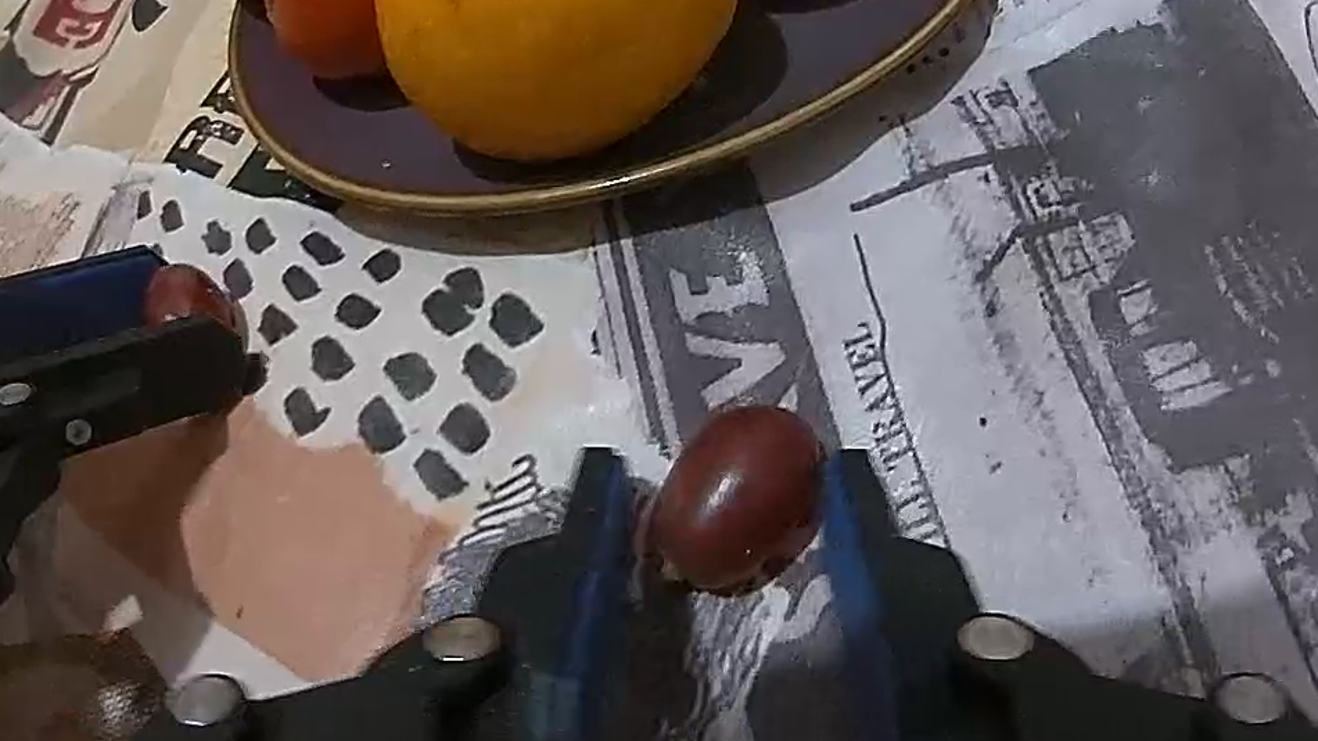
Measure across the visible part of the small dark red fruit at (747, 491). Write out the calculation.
Real size ~ 2.8 cm
Edge pixels: (696, 588), (790, 412)
Size in the image = sqrt((790 - 696)**2 + (588 - 412)**2) = 200 px
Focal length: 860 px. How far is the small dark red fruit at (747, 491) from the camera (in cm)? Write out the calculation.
Depth = focal length * real size / size in the image = 860 * 2.8 / 200 = 12.0 cm
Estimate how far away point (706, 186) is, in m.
0.15
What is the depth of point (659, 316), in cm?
14.2
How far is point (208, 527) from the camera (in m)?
0.13
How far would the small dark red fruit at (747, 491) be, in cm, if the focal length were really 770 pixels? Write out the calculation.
Depth = focal length * real size / size in the image = 770 * 2.8 / 200 = 10.8 cm
